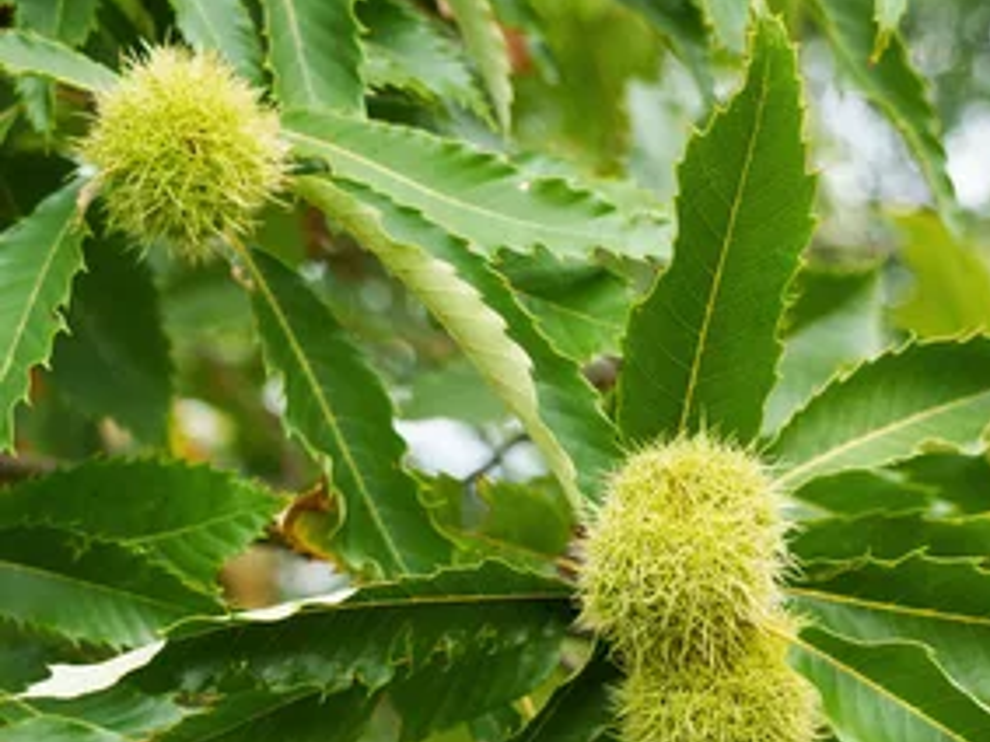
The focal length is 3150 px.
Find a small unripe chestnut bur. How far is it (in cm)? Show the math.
Position in the image: (683, 554)
Opposite edges: (652, 666), (715, 439)
Size in the image = sqrt((715 - 652)**2 + (666 - 439)**2) = 236 px
True size ~ 5.6 cm
Distance = focal length * true size / size in the image = 3150 * 5.6 / 236 = 74.7 cm
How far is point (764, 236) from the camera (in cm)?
78.9
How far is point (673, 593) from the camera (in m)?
0.742
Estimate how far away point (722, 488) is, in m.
0.759
